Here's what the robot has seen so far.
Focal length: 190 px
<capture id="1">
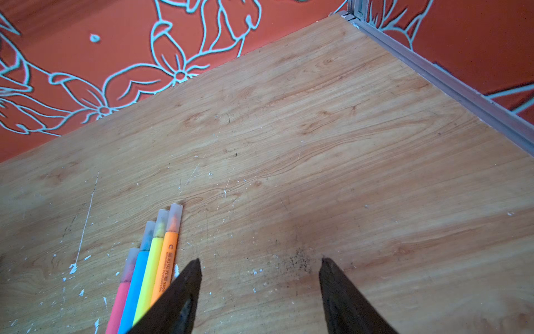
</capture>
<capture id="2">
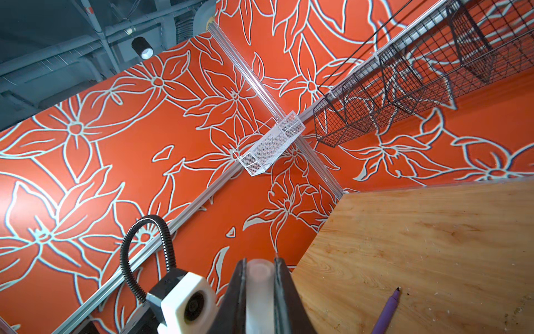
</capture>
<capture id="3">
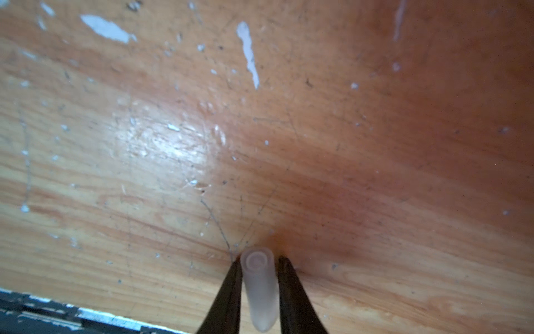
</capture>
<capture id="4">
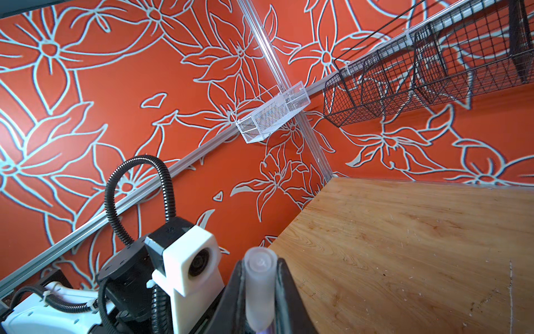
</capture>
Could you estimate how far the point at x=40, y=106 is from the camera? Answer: Estimated at 48.4 centimetres.
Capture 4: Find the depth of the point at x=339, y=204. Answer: I'd say 69.4 centimetres.
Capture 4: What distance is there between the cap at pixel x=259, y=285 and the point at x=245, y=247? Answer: I'd say 71.2 centimetres.
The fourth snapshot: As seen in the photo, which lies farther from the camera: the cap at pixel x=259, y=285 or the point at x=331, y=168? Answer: Probably the point at x=331, y=168.
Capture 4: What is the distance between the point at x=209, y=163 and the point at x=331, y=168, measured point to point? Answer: Looks like 57.2 centimetres.
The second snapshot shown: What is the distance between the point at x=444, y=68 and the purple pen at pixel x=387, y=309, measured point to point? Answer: Looks like 50.1 centimetres.
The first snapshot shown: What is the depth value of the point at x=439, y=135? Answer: The depth is 21.1 centimetres.
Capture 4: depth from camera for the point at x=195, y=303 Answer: 15.0 centimetres or so.
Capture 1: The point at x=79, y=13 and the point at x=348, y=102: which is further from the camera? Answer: Looks like the point at x=79, y=13.
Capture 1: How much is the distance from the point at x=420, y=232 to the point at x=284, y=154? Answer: Around 15.9 centimetres, point to point.
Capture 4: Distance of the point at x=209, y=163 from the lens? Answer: That's 67.7 centimetres.
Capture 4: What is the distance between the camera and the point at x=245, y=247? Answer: Somewhere near 73.2 centimetres.
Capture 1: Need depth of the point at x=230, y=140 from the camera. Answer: That's 30.4 centimetres.
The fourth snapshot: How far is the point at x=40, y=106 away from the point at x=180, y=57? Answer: They're about 39.0 centimetres apart.
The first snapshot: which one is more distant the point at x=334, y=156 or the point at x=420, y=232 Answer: The point at x=334, y=156 is further away.
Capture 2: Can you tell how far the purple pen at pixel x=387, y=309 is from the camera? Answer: 38.7 centimetres, roughly.
